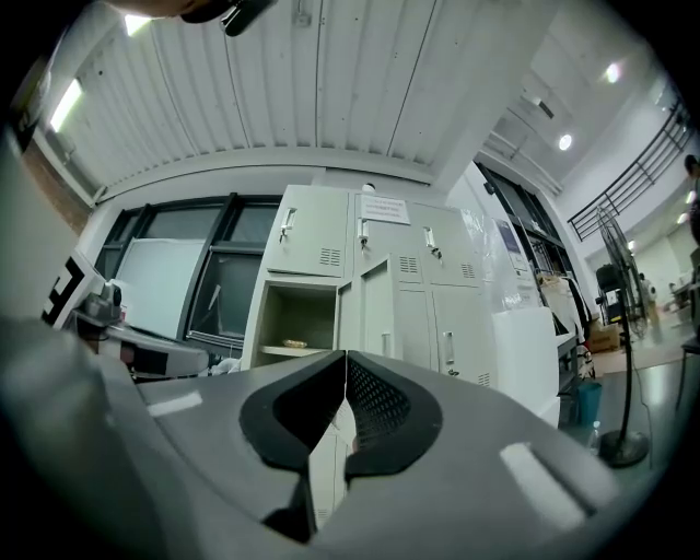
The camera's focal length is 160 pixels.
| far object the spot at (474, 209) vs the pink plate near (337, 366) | not found |
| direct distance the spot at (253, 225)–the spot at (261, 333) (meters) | 1.47 |
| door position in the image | (376, 312) |
